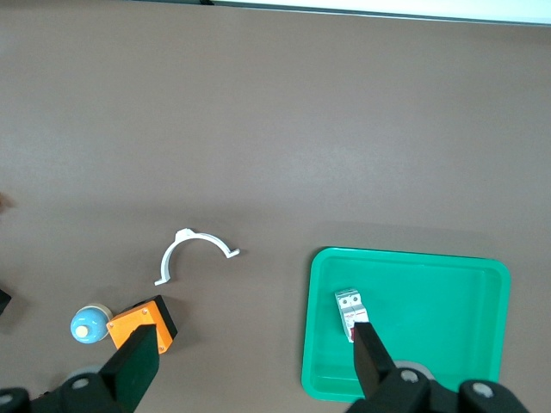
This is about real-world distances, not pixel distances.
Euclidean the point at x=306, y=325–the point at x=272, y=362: 9.0 centimetres.
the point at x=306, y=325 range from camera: 58.0 centimetres.
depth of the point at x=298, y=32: 54.5 centimetres.
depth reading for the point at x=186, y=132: 55.7 centimetres.
